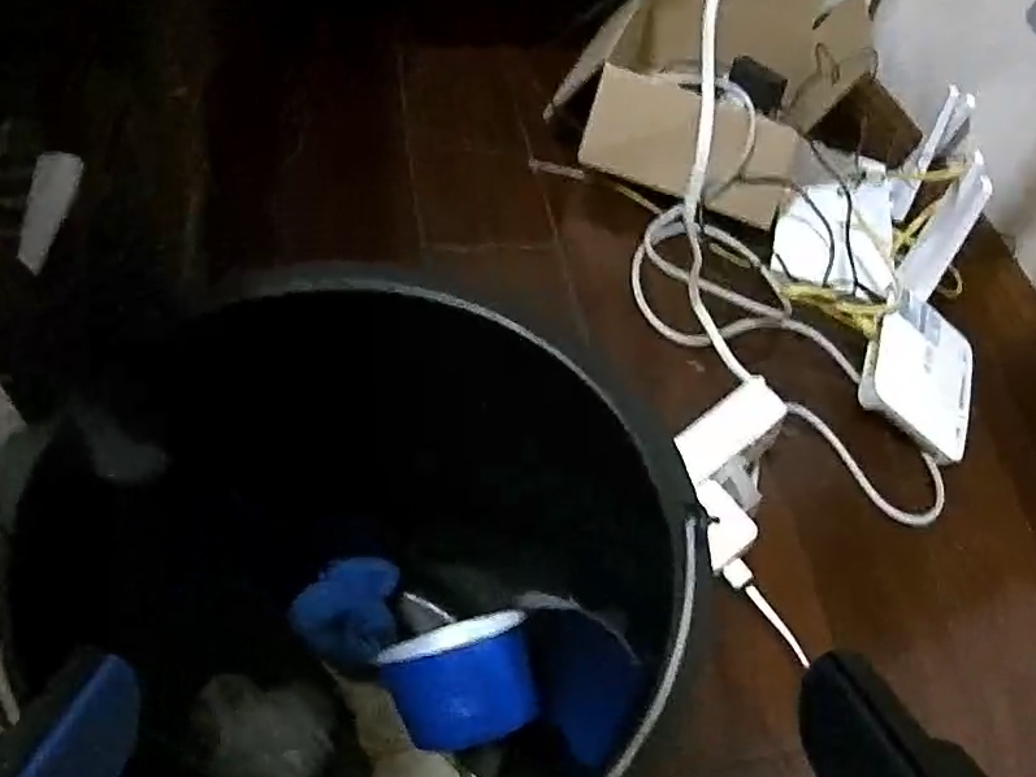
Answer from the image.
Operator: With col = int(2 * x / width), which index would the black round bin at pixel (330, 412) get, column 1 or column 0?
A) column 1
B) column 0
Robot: B
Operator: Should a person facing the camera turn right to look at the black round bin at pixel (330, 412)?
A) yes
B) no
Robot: A
